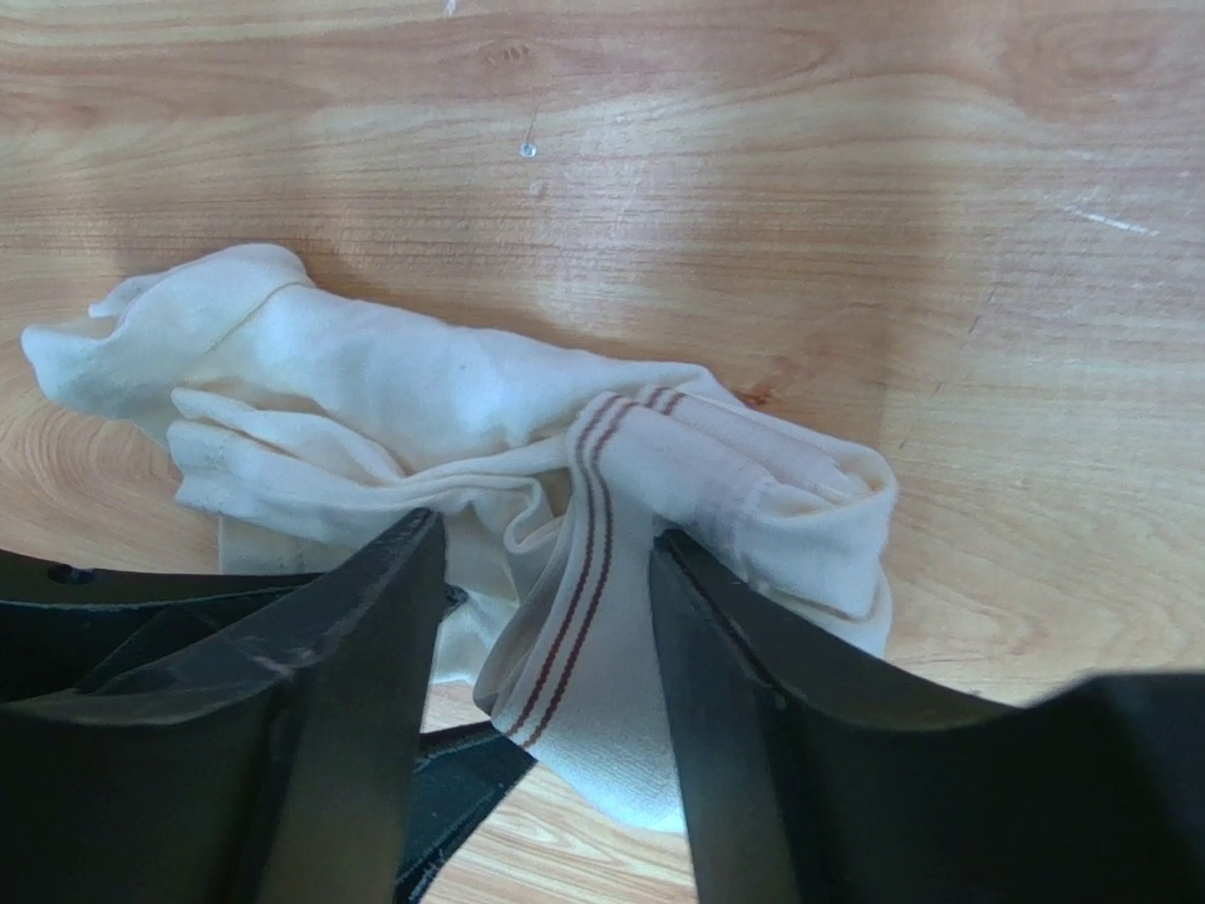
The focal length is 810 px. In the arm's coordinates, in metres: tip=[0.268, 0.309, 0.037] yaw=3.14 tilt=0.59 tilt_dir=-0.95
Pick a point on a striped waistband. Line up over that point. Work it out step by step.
Striped waistband: pixel (595, 544)
Spot straight below the gripper: (543, 542)
Gap right in the picture ≈ 0.012 m
Gap up in the picture ≈ 0.005 m
Picture right, in the arm's axes = (cos(yaw), sin(yaw)) = (cos(3.14), sin(3.14)) = (-1.000, 0.002)
Picture up, in the arm's axes = (-sin(yaw), cos(yaw)) = (-0.002, -1.000)
Move = gap right · picture right + gap up · picture up = 0.012 · (-1.000, 0.002) + 0.005 · (-0.002, -1.000) = (-0.012, -0.005) m
Goal = tip + move = (0.268, 0.309) + (-0.012, -0.005) = (0.256, 0.304) m
Length of the move = √((-0.012)² + (-0.005)²) = 0.013 m
Already lined up (within 0.02 m)? 0.013 < 0.02, so yes
